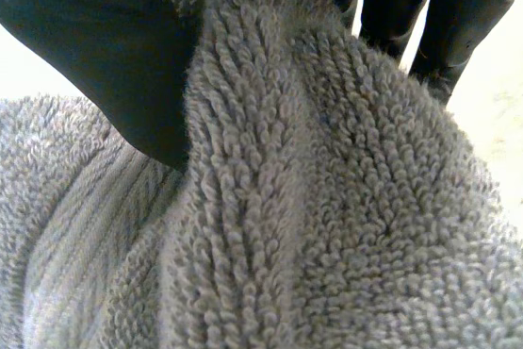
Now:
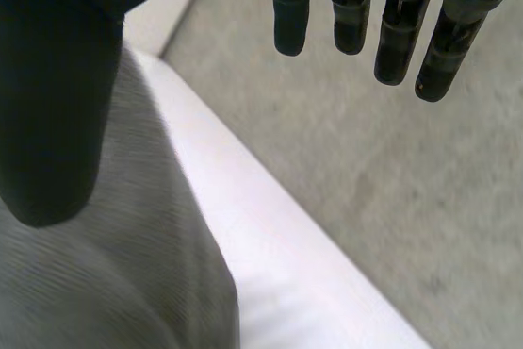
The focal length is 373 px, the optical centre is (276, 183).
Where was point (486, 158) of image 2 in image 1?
out of view
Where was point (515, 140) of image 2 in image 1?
out of view
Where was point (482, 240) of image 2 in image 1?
out of view
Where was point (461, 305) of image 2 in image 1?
out of view
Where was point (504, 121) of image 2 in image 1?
out of view
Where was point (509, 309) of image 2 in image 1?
out of view
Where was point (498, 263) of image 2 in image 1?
out of view
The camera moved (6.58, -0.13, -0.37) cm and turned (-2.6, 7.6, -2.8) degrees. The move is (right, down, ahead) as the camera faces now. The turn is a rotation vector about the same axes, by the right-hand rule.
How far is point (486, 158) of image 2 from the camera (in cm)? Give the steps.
In image 1: out of view, so can't triangulate
Depth by eye ≈ 52.3 cm
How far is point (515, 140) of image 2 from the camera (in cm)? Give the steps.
In image 1: out of view, so can't triangulate
Depth by eye ≈ 50.5 cm
